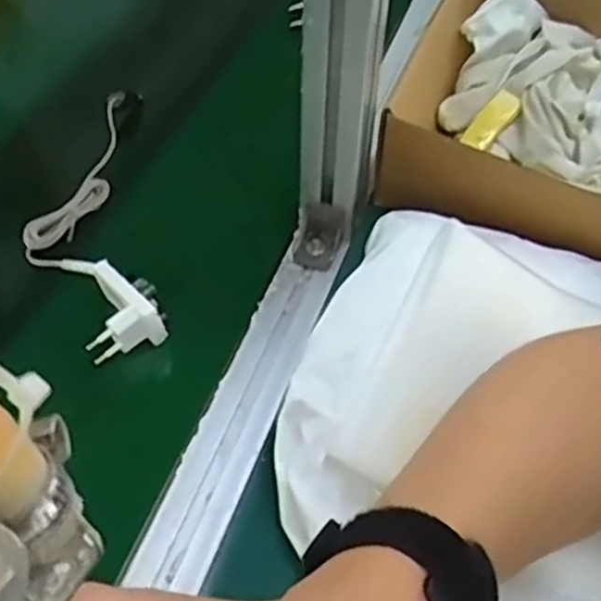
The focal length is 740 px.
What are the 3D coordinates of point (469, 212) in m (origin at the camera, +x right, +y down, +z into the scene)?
(0.120, -0.063, 0.523)

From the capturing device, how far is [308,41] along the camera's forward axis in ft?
1.382

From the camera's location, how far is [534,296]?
0.450 metres

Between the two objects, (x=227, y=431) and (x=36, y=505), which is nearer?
(x=36, y=505)

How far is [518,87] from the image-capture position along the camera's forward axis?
1.917ft

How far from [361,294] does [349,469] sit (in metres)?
0.105

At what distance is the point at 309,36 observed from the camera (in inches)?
16.51

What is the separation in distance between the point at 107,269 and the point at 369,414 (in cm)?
20.1

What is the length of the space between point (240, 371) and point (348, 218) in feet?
0.451

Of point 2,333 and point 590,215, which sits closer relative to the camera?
point 590,215

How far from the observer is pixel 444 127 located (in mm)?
587

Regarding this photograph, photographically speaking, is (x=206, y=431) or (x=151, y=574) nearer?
(x=151, y=574)

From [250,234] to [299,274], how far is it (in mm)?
351

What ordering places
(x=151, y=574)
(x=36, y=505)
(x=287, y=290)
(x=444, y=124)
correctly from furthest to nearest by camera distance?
(x=444, y=124), (x=287, y=290), (x=151, y=574), (x=36, y=505)

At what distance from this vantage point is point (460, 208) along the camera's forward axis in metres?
0.527

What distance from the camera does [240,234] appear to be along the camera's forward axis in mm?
874

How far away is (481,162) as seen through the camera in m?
0.483

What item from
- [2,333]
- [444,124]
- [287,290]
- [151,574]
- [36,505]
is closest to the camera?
[36,505]

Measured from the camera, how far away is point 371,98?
1.523 feet

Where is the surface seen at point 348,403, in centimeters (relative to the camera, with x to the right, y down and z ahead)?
(2.7, 5.7, 41.1)

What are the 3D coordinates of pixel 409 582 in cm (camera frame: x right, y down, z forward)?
(3.6, 9.3, 24.7)

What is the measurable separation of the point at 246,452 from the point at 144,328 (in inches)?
4.12

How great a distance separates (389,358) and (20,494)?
0.298 m
